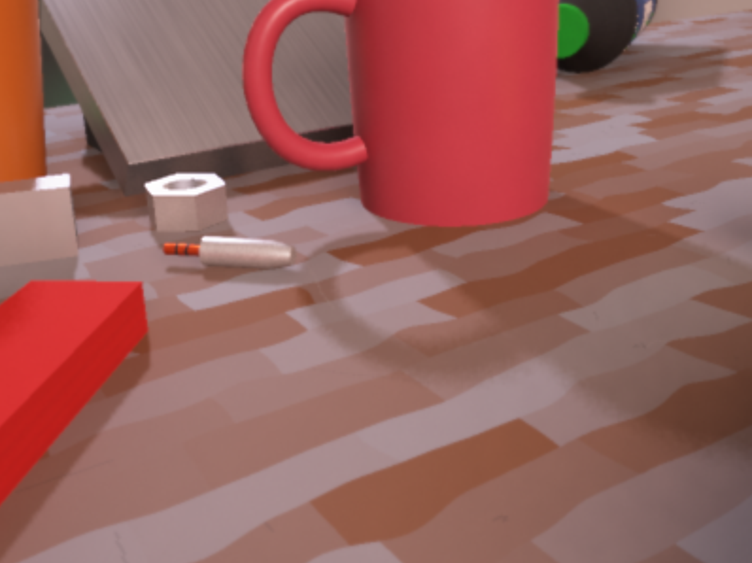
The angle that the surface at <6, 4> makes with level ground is 85°.
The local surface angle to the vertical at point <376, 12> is 1°.
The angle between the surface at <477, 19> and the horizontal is 89°.
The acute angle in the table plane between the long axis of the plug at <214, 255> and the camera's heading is 75°.
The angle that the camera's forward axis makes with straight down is 68°.
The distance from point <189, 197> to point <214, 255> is 0.042 m.
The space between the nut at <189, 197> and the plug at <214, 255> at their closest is 0.028 m.
